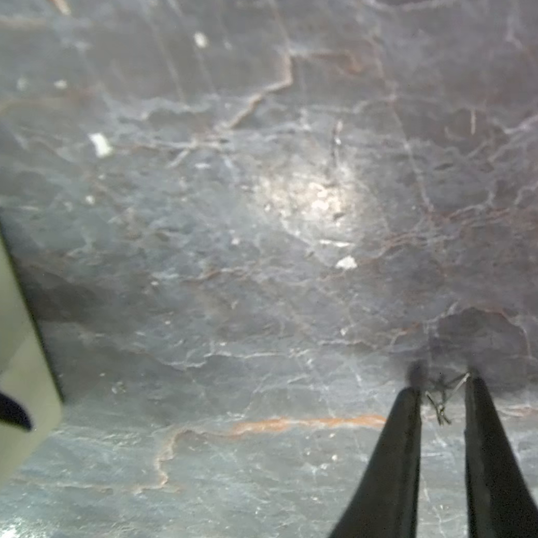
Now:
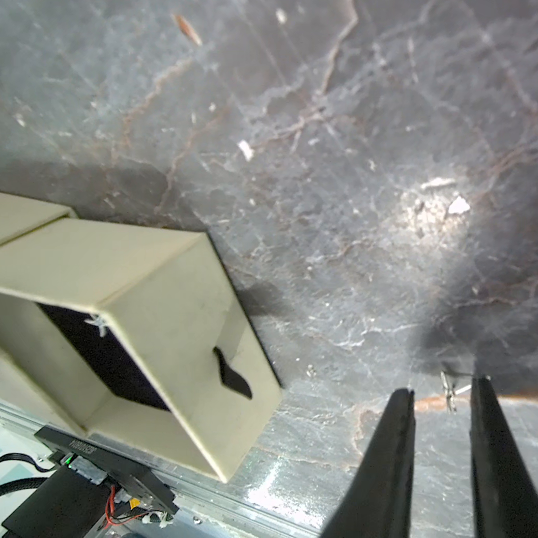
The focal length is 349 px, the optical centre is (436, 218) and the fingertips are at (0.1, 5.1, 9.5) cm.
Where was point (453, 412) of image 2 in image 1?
[290, 433]
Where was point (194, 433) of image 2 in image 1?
out of view
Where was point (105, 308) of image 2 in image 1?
out of view
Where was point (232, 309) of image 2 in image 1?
[12, 312]
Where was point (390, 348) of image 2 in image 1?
[236, 372]
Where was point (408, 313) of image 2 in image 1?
[267, 343]
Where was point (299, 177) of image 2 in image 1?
[171, 193]
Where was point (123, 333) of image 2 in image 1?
out of view
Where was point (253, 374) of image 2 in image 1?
[30, 397]
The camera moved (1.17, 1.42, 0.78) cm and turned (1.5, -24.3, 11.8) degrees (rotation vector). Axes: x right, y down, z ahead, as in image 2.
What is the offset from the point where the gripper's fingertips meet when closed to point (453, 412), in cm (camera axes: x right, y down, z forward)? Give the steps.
Match in image 1: (290, 433)
Lens distortion: small, but non-square pixels can throw off triangulation
Depth by eye: about 10.9 cm
Right of the camera: about 0.5 cm
Down from the camera: about 5.6 cm
Offset = (right, down, depth) - fingertips = (0.5, 5.6, 10.9) - (0.1, 5.1, 9.5) = (0.4, 0.5, 1.4) cm
Is that point where the fingertips would close? maybe
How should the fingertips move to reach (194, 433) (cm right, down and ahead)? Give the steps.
Match in image 1: out of view, so can't triangulate
Depth by eye: about 10.3 cm
Right of the camera: about -7.2 cm
Down from the camera: about 5.9 cm
Offset = (right, down, depth) - fingertips = (-7.2, 5.9, 10.3) - (0.1, 5.1, 9.5) = (-7.3, 0.8, 0.8) cm
Is that point where the fingertips would close? no
